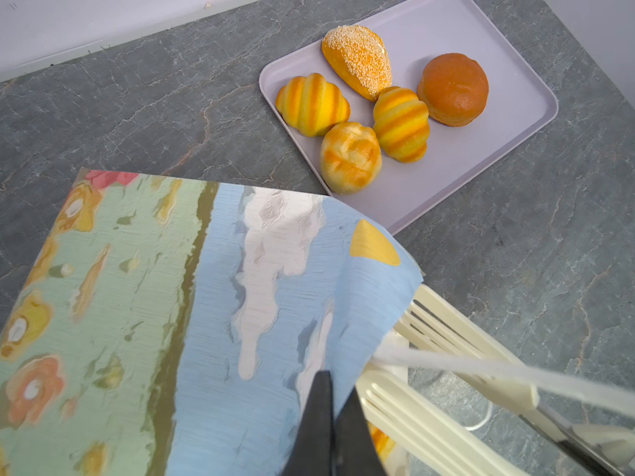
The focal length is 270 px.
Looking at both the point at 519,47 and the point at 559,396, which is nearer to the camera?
the point at 559,396

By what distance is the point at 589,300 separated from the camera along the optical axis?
33.2 cm

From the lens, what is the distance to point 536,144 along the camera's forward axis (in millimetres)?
383

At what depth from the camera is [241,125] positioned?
0.35 meters

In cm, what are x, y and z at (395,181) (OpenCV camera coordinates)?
(10.3, -6.9, 34.6)

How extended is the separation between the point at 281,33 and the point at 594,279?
1.762 ft

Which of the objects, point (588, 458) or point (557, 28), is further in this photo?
point (557, 28)

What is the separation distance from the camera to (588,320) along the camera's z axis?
1.070 ft

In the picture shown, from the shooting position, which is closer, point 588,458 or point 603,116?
point 588,458

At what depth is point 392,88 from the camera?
1.097ft

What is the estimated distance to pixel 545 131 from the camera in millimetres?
390

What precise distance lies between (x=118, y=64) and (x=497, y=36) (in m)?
0.56

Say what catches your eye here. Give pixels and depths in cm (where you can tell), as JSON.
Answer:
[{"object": "paper bag", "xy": [148, 309]}, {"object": "lilac tray", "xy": [510, 136], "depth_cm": 37.9}]

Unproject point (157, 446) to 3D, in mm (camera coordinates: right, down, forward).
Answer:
(-81, 99, 140)

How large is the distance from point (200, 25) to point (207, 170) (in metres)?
0.21

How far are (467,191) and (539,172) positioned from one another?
0.395 ft

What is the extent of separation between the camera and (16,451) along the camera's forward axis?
0.506 feet

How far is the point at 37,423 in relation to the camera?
0.16 metres
